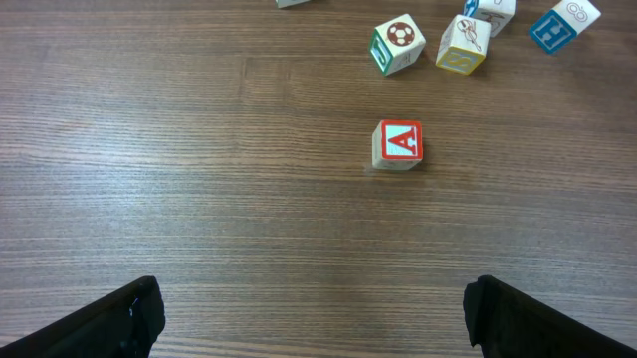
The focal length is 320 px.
Question: Where along the depth axis is the yellow-sided cube at (463,45), counting from the camera? Reply in plain English.
Answer: The depth at the yellow-sided cube at (463,45) is 9.7 inches.

Question: Where along the depth axis is the point at (415,201), counting from the camera? Reply in plain English.
Answer: The depth at the point at (415,201) is 9.9 inches.

Question: Where along the depth axis is the ball cube at (398,45), counting from the camera? Reply in plain English.
Answer: The depth at the ball cube at (398,45) is 9.6 inches.

